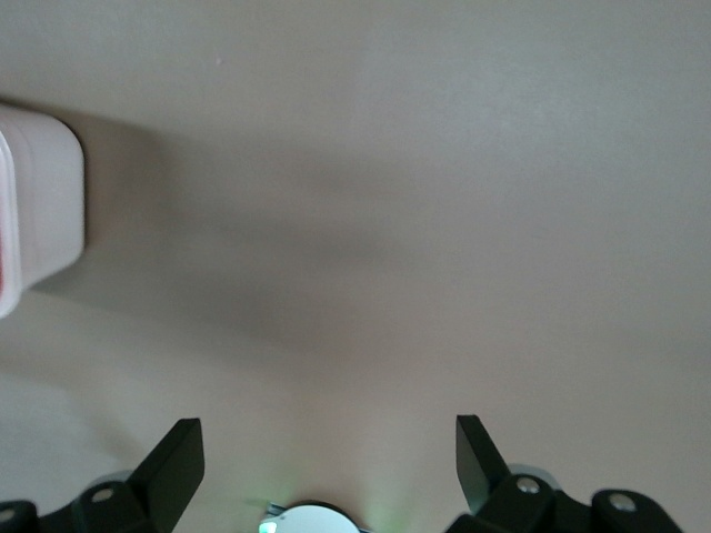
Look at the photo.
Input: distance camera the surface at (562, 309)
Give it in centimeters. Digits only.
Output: 51.8
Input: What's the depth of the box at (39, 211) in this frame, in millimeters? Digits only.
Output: 464
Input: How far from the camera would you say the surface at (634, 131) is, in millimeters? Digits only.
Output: 447
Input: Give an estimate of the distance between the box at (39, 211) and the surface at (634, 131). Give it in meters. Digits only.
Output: 0.643
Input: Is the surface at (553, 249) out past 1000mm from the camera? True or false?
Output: False
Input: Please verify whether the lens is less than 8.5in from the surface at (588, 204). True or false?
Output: False
